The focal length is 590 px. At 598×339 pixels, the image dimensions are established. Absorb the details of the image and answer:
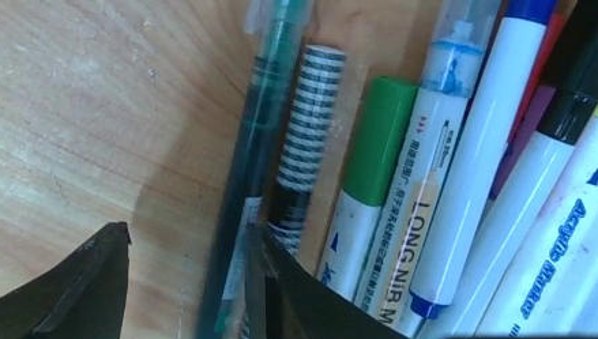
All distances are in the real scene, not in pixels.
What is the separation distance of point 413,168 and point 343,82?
0.089 feet

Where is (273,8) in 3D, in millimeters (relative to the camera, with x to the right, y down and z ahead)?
(-6, -38, 139)

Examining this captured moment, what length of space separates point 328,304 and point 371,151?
2.31 inches

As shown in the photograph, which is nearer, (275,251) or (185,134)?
(275,251)

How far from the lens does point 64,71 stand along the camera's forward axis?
0.142m

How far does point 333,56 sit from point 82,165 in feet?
0.232

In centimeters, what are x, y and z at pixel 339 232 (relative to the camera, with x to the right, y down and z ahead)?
(1.0, 1.6, 15.2)

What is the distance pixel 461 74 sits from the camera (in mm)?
135

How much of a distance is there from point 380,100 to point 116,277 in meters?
0.073

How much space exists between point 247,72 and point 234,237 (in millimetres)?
42

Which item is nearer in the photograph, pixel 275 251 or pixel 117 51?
pixel 275 251

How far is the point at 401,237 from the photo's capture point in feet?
0.471

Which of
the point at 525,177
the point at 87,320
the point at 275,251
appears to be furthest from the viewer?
the point at 525,177

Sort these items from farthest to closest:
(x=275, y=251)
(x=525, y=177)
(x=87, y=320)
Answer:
(x=525, y=177), (x=275, y=251), (x=87, y=320)

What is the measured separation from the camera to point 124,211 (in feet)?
0.507

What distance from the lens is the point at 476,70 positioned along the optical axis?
136 millimetres

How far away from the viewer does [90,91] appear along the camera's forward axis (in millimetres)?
144

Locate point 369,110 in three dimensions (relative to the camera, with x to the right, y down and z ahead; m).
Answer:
(0.016, -0.014, 0.145)

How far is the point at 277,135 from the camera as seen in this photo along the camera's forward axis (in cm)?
14.6

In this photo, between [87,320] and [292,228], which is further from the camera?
[292,228]

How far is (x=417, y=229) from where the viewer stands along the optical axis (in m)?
0.143

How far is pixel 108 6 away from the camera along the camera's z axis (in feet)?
0.452

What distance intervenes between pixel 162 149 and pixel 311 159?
0.039 m
